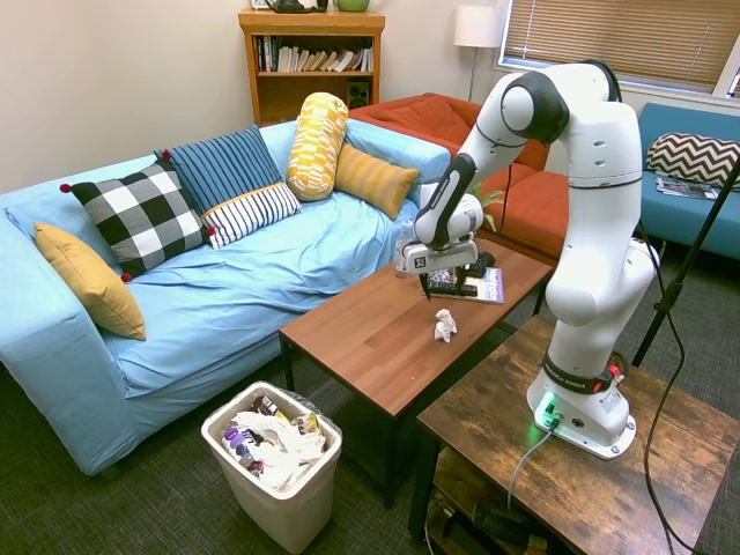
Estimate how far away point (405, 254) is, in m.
1.25
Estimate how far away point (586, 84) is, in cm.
74.4
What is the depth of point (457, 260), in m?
1.26
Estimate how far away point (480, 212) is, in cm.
110.4
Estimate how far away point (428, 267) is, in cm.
126.0
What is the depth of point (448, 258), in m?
1.25
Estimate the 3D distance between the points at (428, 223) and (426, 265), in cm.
22.2
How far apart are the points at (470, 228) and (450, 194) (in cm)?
14.9
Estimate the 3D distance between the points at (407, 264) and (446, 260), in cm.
10.9
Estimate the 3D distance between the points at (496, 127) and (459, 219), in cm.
25.5
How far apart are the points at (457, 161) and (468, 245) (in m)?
0.34
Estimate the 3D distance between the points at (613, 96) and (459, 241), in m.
0.51
